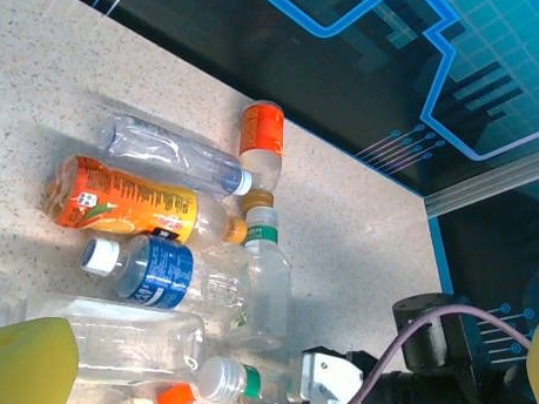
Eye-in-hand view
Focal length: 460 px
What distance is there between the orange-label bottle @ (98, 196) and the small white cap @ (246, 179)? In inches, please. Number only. 8.0
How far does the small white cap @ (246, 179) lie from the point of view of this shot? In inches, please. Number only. 22.0
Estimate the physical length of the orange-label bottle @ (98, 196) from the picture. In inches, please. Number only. 5.3
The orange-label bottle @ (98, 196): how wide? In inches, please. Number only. 2.2
